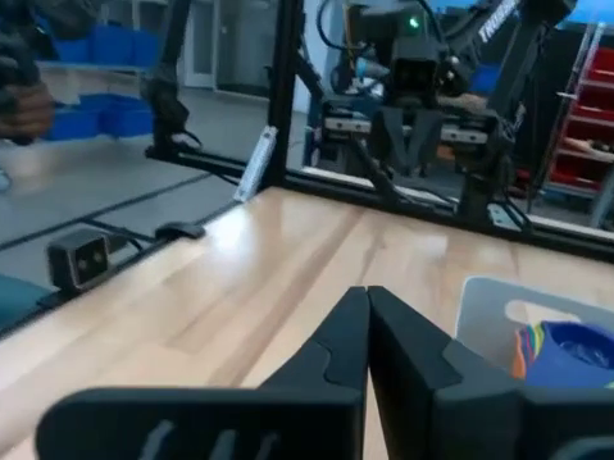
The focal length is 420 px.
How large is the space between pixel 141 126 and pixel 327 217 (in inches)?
148.80

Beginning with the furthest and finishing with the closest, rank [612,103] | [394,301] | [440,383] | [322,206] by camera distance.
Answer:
1. [612,103]
2. [322,206]
3. [394,301]
4. [440,383]

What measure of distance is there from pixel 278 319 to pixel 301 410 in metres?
0.359

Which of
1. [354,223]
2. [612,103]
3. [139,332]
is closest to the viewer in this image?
[139,332]

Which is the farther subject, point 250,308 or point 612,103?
point 612,103

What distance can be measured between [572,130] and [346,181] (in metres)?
3.600

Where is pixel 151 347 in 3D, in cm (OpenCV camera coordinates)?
(-12.3, 9.4, 33.3)

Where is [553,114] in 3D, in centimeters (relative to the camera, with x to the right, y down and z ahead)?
(220.1, -103.1, 359.6)

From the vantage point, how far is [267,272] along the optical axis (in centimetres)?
46.7

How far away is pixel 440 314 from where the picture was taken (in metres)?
0.427

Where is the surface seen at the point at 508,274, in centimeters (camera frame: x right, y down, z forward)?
(26.6, 5.9, 53.5)

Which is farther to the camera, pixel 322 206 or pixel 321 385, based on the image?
pixel 322 206

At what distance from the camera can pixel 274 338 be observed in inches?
14.17

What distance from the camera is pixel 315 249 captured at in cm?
53.9

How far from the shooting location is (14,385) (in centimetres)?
28.4

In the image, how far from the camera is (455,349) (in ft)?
0.226

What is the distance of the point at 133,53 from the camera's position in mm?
3616

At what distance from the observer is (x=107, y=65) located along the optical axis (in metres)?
3.456

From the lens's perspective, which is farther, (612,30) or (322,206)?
(612,30)

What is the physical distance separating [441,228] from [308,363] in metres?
0.641

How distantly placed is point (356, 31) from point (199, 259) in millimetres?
312

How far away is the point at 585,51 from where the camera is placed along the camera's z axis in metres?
3.439

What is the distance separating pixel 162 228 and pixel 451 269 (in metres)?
0.372
